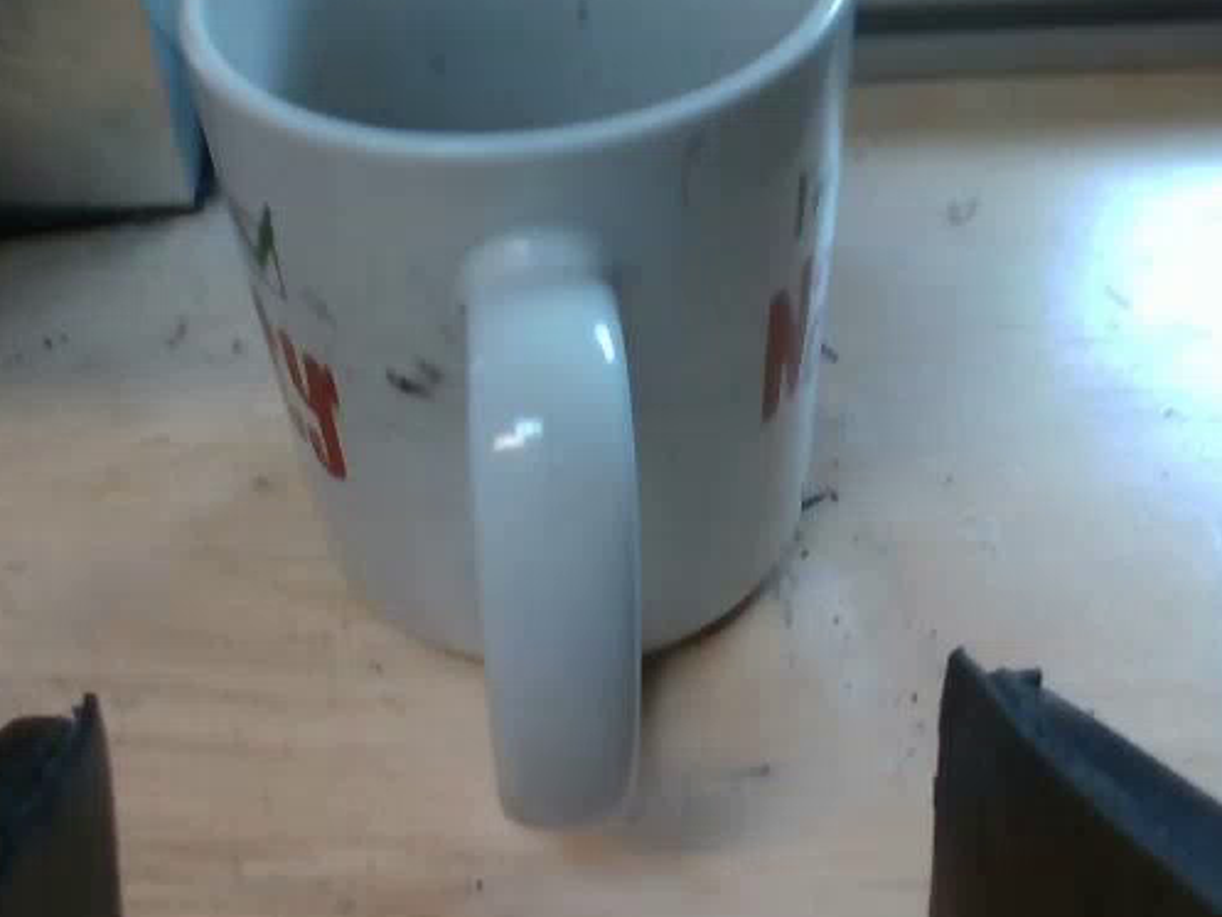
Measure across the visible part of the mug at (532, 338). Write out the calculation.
Physical span: about 7.5 cm
Opposite edges: (266, 338), (819, 338)
Apparent span = 819 - 266 = 553 px
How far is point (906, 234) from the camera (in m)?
0.291
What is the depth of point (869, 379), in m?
0.265
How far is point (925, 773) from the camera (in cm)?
21.1
